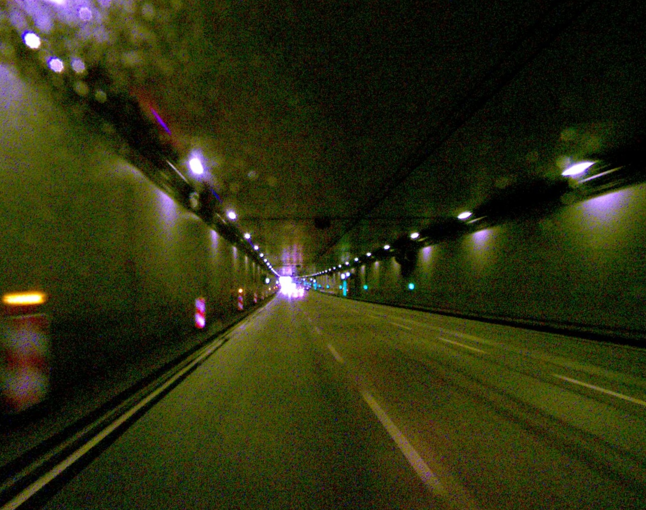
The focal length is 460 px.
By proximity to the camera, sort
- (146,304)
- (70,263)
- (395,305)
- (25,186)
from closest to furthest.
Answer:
(25,186), (70,263), (146,304), (395,305)

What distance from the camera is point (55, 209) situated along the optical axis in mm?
6478

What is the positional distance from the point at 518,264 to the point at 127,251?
600 inches

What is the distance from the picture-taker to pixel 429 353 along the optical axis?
11699 mm

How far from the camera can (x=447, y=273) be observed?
2723cm

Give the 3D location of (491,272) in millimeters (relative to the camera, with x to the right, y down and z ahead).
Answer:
(7521, 830, 21461)

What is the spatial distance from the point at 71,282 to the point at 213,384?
2.93m

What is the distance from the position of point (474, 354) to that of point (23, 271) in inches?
385

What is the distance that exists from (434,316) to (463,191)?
405 inches

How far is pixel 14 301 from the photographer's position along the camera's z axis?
211 inches

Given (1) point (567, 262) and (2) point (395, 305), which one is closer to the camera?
(1) point (567, 262)

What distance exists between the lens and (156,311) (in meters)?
11.3

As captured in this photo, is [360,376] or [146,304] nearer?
[360,376]

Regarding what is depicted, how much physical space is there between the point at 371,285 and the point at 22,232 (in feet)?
154

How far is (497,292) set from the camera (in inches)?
818

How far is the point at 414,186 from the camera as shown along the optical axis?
628 inches

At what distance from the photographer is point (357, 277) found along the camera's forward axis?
207 feet

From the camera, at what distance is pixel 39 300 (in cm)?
592

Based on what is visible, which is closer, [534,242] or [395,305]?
[534,242]

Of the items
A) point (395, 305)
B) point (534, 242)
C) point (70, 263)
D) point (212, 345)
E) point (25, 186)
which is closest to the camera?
point (25, 186)

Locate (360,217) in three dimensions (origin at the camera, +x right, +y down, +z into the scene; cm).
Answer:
(170, -176, 2260)

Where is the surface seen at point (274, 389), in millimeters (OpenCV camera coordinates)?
(-837, 2276, 7595)

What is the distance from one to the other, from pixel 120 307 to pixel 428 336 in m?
10.3
